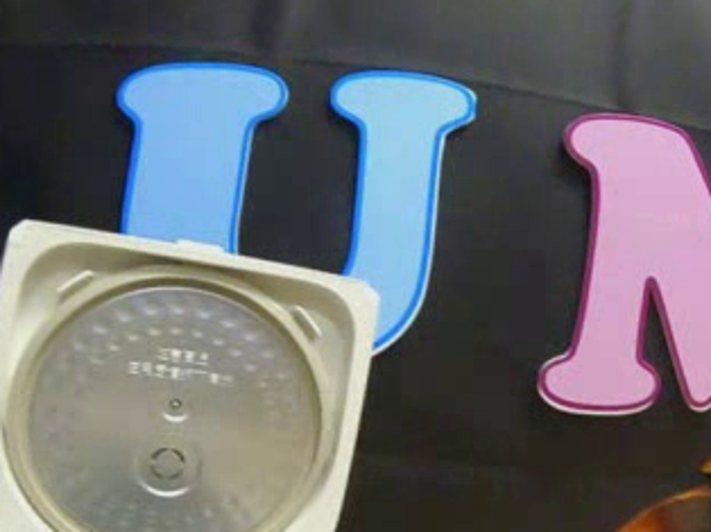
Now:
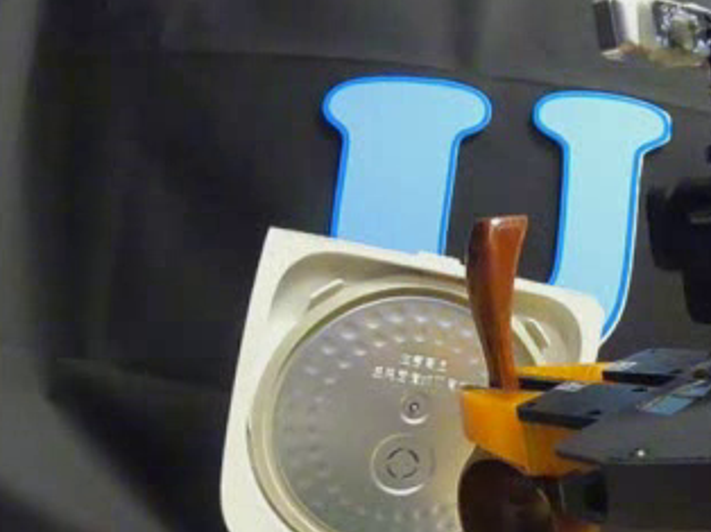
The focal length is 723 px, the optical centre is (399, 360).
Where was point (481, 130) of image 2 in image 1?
[276, 114]
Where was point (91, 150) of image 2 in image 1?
out of view
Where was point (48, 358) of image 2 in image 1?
out of view
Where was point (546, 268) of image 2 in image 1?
[341, 254]
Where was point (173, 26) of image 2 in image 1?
out of view
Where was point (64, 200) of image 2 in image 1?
out of view
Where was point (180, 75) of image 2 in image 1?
out of view
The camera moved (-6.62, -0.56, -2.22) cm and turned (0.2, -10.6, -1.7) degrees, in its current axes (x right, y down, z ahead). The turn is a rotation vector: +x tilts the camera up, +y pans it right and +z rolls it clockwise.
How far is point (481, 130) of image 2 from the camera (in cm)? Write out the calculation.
Same point in image 1: (276, 114)
Lens distortion: too large to triangulate
Estimated depth ≈ 64.7 cm
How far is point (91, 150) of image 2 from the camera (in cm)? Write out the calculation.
Same point in image 1: out of view, so can't triangulate
Estimated depth ≈ 71.5 cm
